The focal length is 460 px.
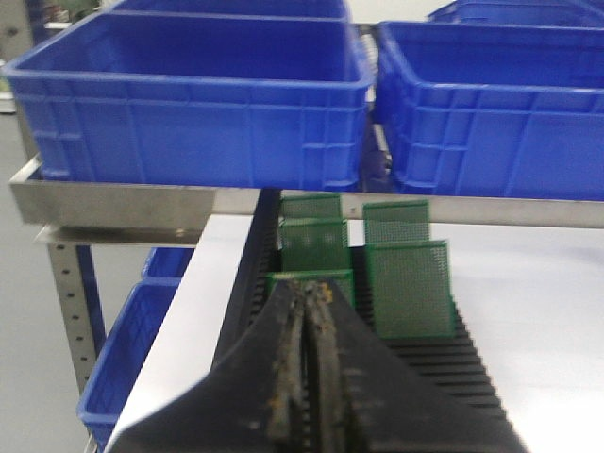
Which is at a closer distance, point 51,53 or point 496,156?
point 496,156

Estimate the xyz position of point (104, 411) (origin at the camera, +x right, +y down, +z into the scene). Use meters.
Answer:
(-0.359, 0.371, 0.844)

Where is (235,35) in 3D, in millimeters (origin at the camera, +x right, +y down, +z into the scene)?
(-116, -294, 804)

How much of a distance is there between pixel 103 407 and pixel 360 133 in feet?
2.220

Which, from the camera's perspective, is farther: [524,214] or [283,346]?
[524,214]

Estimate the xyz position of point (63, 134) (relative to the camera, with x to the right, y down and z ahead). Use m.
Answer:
(-0.291, -0.086, 0.568)

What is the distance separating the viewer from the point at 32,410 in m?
1.240

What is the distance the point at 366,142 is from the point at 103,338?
64.1 cm

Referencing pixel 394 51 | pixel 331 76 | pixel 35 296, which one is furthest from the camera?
pixel 35 296

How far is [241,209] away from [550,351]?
38.4cm

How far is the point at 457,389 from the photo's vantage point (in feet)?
1.018

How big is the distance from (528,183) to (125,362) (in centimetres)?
80.4

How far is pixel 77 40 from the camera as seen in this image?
2.265 ft

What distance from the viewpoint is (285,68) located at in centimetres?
83.1

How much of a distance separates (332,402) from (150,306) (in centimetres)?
103.6

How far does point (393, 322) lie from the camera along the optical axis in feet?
1.180

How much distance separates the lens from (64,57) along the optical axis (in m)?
0.656

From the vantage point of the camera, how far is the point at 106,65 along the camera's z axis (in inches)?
30.52

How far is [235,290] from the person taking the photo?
0.301m

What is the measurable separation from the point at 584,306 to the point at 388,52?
412mm

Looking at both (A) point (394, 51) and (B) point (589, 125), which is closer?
(B) point (589, 125)

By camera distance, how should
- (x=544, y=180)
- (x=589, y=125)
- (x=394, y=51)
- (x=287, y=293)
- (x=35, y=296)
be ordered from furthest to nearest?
(x=35, y=296)
(x=394, y=51)
(x=544, y=180)
(x=589, y=125)
(x=287, y=293)

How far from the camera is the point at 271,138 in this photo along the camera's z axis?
1.865 ft
